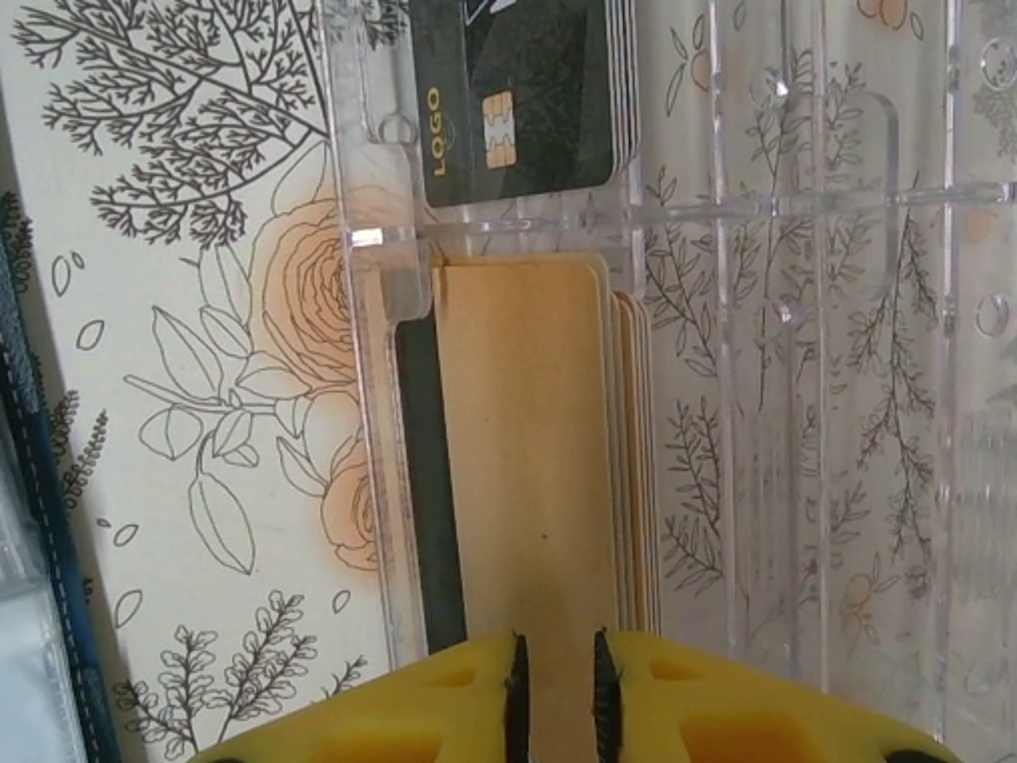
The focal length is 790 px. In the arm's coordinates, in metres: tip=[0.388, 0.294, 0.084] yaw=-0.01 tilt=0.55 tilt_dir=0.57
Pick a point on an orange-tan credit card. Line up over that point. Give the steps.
Orange-tan credit card: at (529, 475)
Spot straight below the gripper: (427, 538)
Offset right in the picture ~ 0.010 m
Offset up in the picture ~ 0.015 m
Picture right, in the arm's axes = (cos(yaw), sin(yaw)) = (cos(-0.01), sin(-0.01)) = (1.000, -0.010)
Picture up, in the arm's axes = (-sin(yaw), cos(yaw)) = (0.010, 1.000)
Move = offset right * picture right + offset up * picture up = 0.010 * (1.000, -0.010) + 0.015 * (0.010, 1.000) = (0.010, 0.015) m
Target = tip + move = (0.388, 0.294) + (0.010, 0.015) = (0.398, 0.309) m
Distance to move = sqrt(0.010**2 + 0.015**2) = 0.018 m
Lined up before the move (within 0.02 m)? 0.018 < 0.02, so yes
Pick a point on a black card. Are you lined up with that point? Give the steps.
Black card: at (511, 55)
Spot straight below the gripper: (427, 538)
Offset right in the picture ~ 0.010 m
Offset up in the picture ~ 0.079 m
Picture right, in the arm's axes = (cos(yaw), sin(yaw)) = (cos(-0.01), sin(-0.01)) = (1.000, -0.010)
Picture up, in the arm's axes = (-sin(yaw), cos(yaw)) = (0.010, 1.000)
Move = offset right * picture right + offset up * picture up = 0.010 * (1.000, -0.010) + 0.079 * (0.010, 1.000) = (0.011, 0.079) m
Target = tip + move = (0.388, 0.294) + (0.011, 0.079) = (0.399, 0.373) m
Distance to move = sqrt(0.011**2 + 0.079**2) = 0.080 m
Lined up (within 0.02 m)? 0.080 >= 0.02, so no
